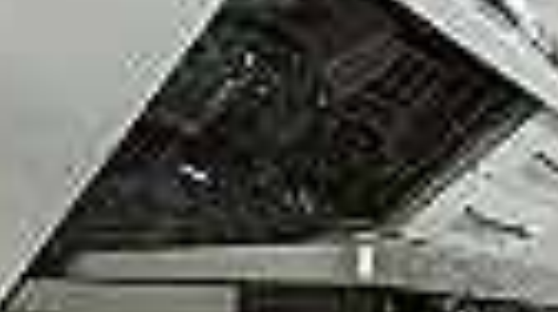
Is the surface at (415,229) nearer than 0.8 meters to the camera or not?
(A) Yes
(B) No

(B)

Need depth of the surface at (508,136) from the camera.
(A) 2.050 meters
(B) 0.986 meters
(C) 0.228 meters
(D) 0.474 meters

(B)

